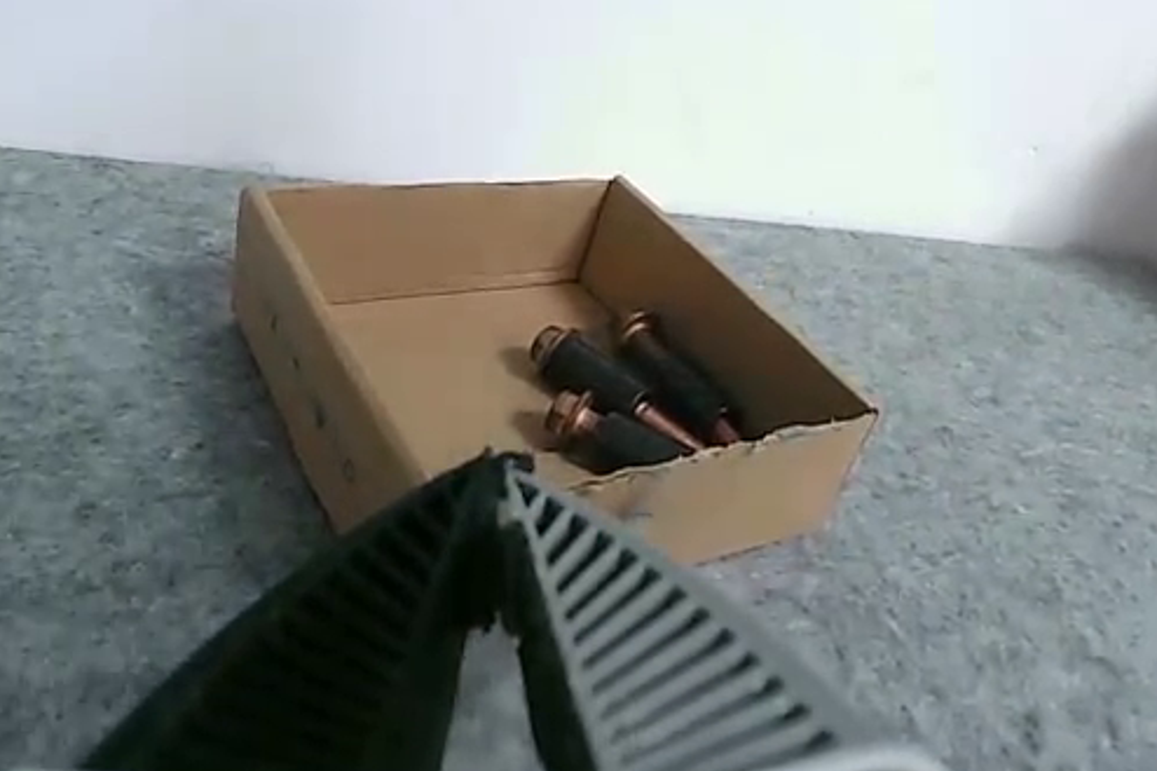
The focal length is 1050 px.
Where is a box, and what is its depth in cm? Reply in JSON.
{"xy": [389, 305], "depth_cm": 38.6}
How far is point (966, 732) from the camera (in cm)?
28.2
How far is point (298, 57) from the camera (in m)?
0.44
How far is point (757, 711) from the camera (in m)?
0.09
